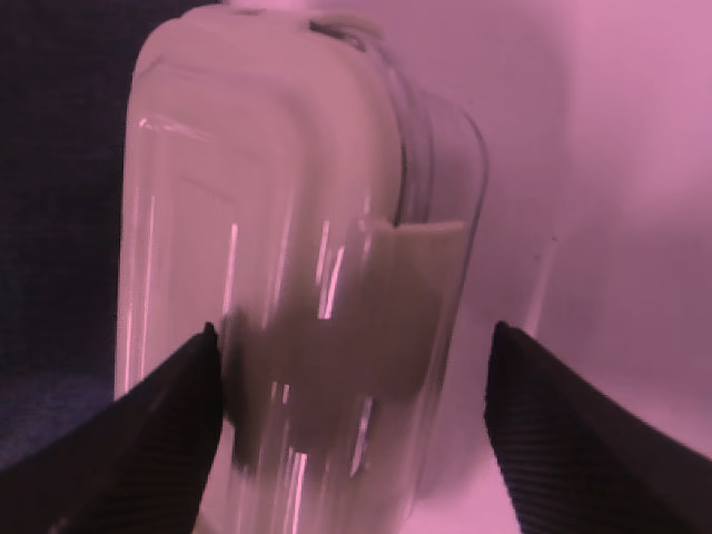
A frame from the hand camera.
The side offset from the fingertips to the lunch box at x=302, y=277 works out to 9 mm left.
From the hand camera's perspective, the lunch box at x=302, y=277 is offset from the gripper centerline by 27 mm up.
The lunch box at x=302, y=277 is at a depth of 99 mm.
